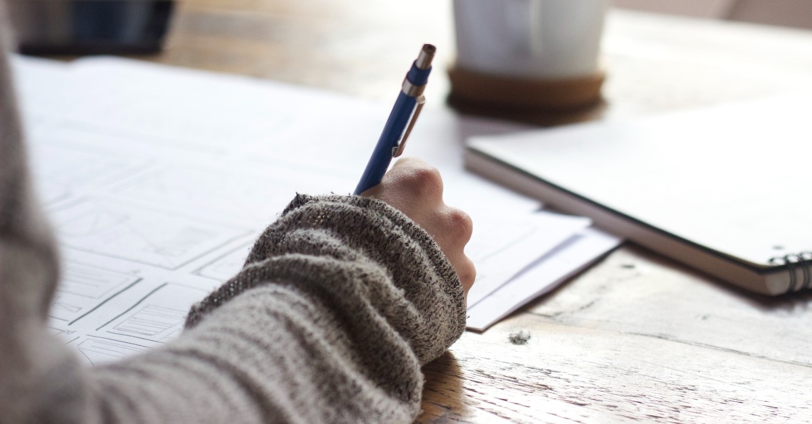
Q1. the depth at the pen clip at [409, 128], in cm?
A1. 63.2 centimeters

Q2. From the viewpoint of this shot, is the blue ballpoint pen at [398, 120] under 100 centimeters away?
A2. yes

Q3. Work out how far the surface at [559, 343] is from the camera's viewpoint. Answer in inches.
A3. 24.8 inches

